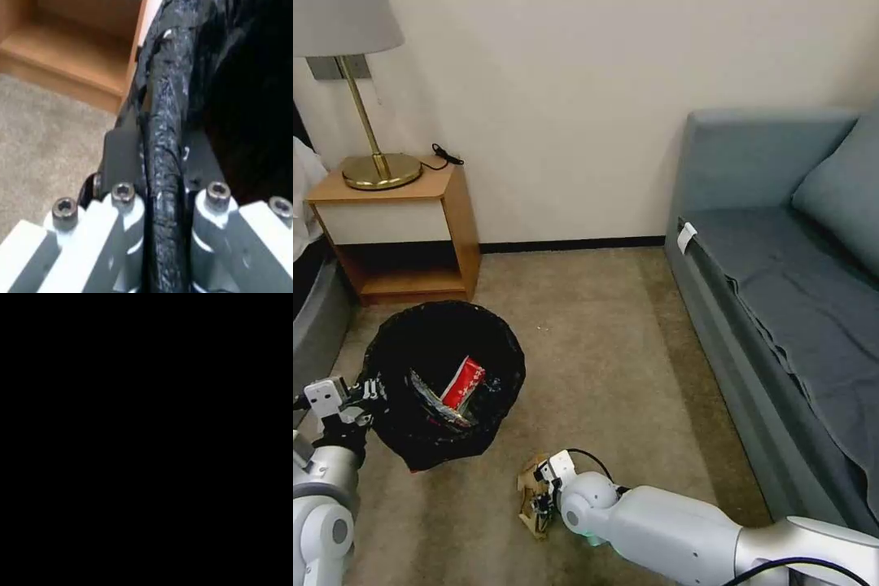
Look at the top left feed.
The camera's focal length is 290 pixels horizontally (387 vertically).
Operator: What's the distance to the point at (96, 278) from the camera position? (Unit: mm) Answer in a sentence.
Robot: The point at (96, 278) has a depth from the camera of 67 millimeters.
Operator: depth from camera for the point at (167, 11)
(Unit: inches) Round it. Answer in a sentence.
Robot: The camera is separated from the point at (167, 11) by 5 inches.
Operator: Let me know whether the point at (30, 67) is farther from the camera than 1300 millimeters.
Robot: no
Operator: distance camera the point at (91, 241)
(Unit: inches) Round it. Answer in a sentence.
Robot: The point at (91, 241) appears at a camera distance of 3 inches.
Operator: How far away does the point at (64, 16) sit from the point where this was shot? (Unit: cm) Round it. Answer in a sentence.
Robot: In camera coordinates, the point at (64, 16) has a depth of 105 centimeters.
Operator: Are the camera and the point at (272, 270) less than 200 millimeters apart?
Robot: yes
